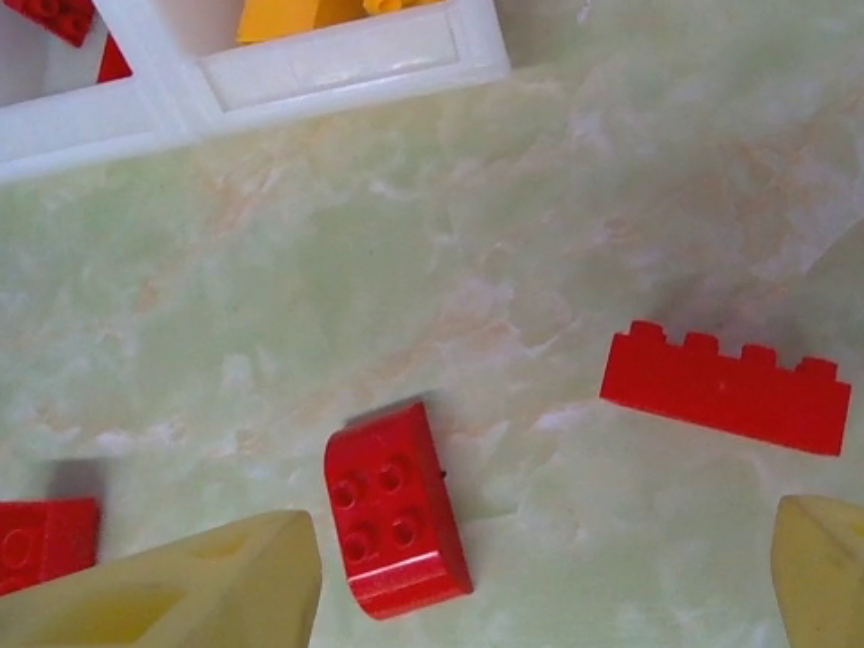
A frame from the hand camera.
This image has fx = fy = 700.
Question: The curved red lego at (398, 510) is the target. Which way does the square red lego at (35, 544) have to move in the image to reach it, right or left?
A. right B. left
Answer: A

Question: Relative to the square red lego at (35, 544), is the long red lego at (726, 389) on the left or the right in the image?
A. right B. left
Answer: A

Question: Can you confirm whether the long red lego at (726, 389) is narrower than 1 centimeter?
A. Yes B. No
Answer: B

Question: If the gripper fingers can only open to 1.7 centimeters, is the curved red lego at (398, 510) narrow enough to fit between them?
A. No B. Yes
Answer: A

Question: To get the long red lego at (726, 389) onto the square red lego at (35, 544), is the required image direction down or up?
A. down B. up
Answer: A

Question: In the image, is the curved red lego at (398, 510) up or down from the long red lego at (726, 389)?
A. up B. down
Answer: B

